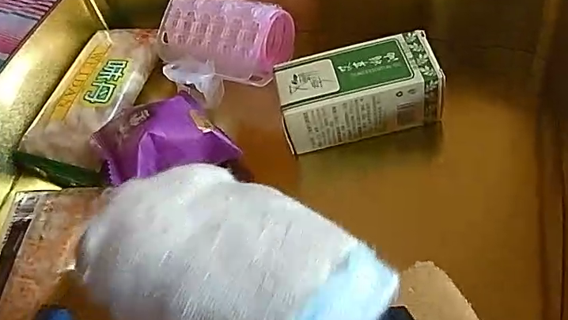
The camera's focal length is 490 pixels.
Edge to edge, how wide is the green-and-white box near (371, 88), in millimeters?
About 40mm.

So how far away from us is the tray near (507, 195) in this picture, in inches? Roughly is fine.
It's roughly 7in from the lens.

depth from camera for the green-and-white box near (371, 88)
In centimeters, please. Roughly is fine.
Depth: 19cm.

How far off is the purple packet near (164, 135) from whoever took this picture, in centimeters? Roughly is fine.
I'd estimate 20cm.

